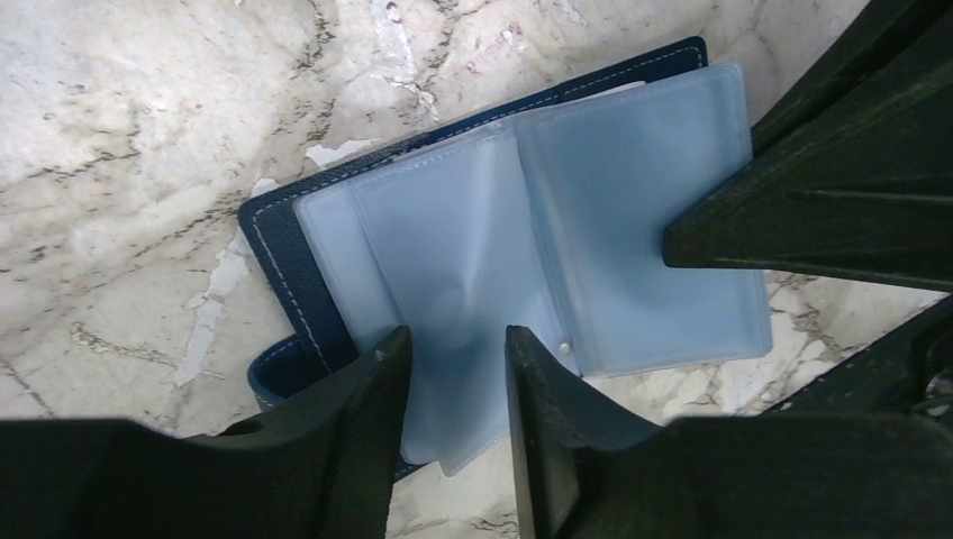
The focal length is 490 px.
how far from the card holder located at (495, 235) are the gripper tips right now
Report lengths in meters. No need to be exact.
The fingertips are 0.03 meters from the card holder located at (495, 235).
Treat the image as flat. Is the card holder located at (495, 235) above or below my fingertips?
In the image, the card holder located at (495, 235) is above the fingertips.
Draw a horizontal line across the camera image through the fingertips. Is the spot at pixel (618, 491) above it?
No.
